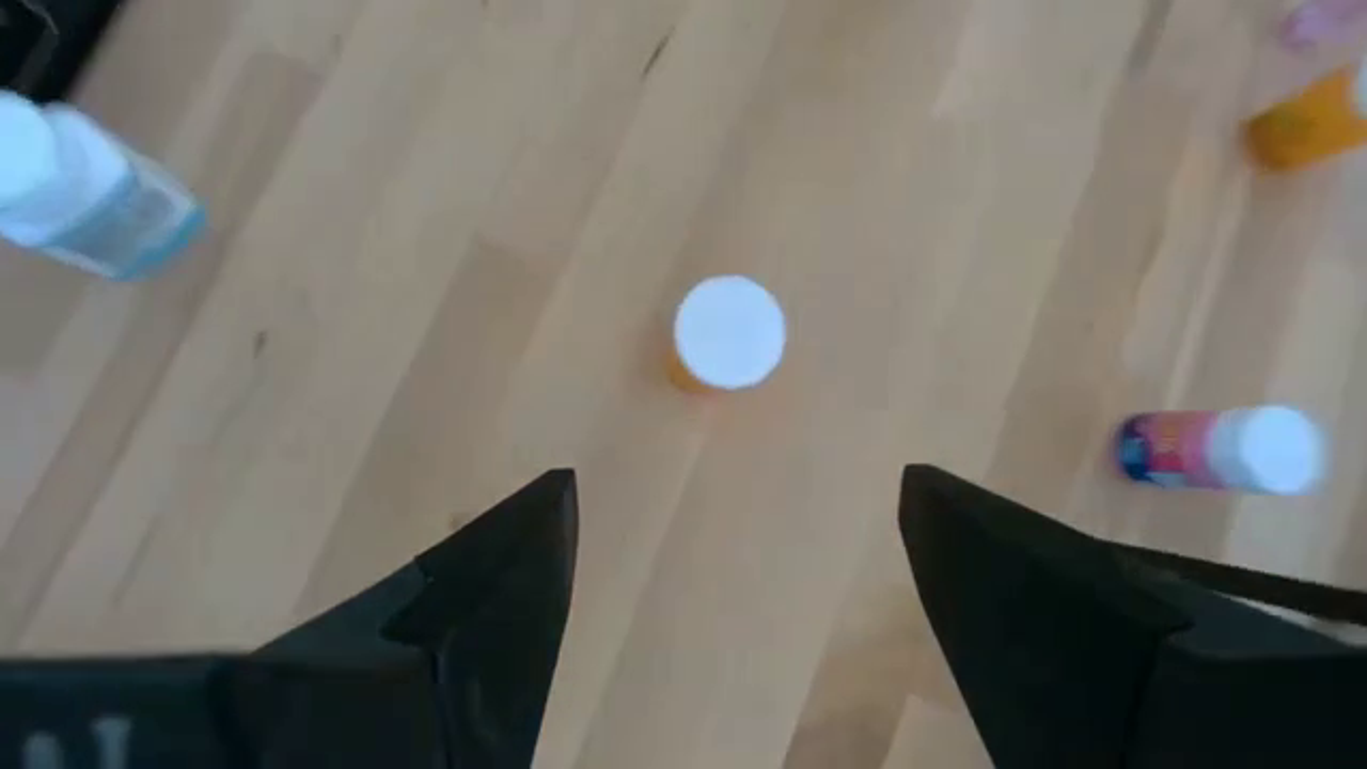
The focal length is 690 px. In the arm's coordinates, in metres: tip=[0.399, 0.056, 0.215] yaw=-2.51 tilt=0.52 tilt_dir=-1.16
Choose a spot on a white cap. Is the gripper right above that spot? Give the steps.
White cap: at (729, 321)
Going straight down, the gripper lands at: (649, 487)
Error right in the picture ≈ 0.027 m
Error up in the picture ≈ 0.064 m
Picture right, in the arm's axes = (cos(yaw), sin(yaw)) = (cos(-2.51), sin(-2.51)) = (-0.807, -0.590)
Picture up, in the arm's axes = (-sin(yaw), cos(yaw)) = (0.590, -0.807)
Move = error right × picture right + error up × picture up = 0.027 × (-0.807, -0.590) + 0.064 × (0.590, -0.807) = (0.016, -0.068) m
New position = tip + move = (0.399, 0.056) + (0.016, -0.068) = (0.415, -0.012) m
Length of the move = √(0.016² + (-0.068)²) = 0.070 m
Lined up (within 0.02 m)? 0.070 ≥ 0.02, so no
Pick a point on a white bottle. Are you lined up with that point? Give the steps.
White bottle: at (97, 206)
Going straight down, the gripper lands at: (649, 487)
Error right in the picture ≈ -0.202 m
Error up in the picture ≈ 0.098 m
Picture right, in the arm's axes = (cos(yaw), sin(yaw)) = (cos(-2.51), sin(-2.51)) = (-0.807, -0.590)
Picture up, in the arm's axes = (-sin(yaw), cos(yaw)) = (0.590, -0.807)
Move = error right × picture right + error up × picture up = -0.202 × (-0.807, -0.590) + 0.098 × (0.590, -0.807) = (0.221, 0.040) m
New position = tip + move = (0.399, 0.056) + (0.221, 0.040) = (0.620, 0.096) m
Length of the move = √(0.221² + 0.040²) = 0.225 m
Lined up (within 0.02 m)? 0.225 ≥ 0.02, so no
